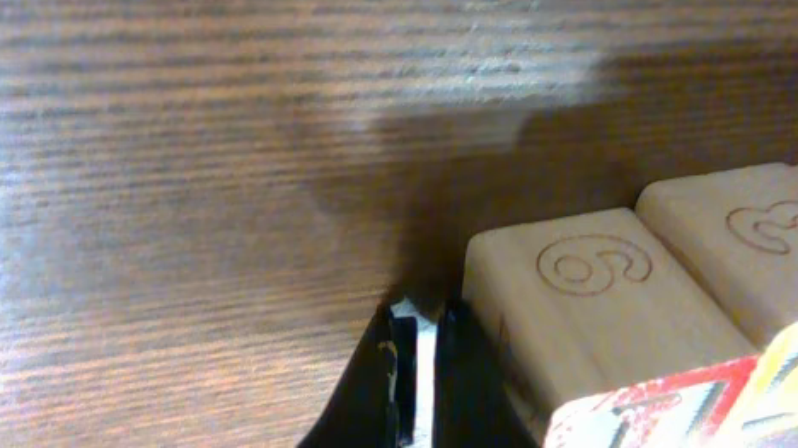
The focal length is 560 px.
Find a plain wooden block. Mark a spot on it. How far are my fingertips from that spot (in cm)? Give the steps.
Where the fingertips would meet: at (397, 338), depth ≈ 9.5 cm
Plain wooden block: at (601, 319), depth ≈ 7.3 cm
Forward = object depth − fingertip depth = 7.3 − 9.5 = -2.2 cm
Right of the fingertips ≈ 2.7 cm
Down from the fingertips ≈ -1.0 cm
Straight-line distance = √(forward² + right² + down²) = √((-2.2)² + 2.7² + (-1.0)²) = 3.6 cm
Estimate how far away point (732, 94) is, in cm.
8.6
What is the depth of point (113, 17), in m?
0.058
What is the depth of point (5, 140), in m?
0.062
